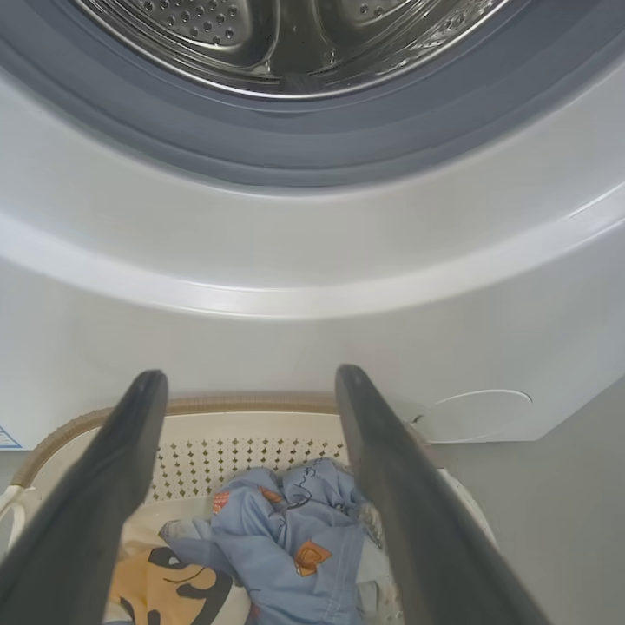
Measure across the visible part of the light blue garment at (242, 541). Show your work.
Actual span ≈ 15.9 cm
Endpoints: (167, 541), (365, 541)
Span in the image = 365 − 167 = 198 px
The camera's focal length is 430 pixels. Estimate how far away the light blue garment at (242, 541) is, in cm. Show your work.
Distance from the camera = focal length × actual span / span in the image = 430 × 15.9 / 198 = 34.5 cm
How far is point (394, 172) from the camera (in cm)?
20.3
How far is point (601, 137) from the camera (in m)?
0.19
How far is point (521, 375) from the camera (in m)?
0.32
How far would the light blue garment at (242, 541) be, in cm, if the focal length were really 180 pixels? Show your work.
Distance from the camera = focal length × actual span / span in the image = 180 × 15.9 / 198 = 14.5 cm
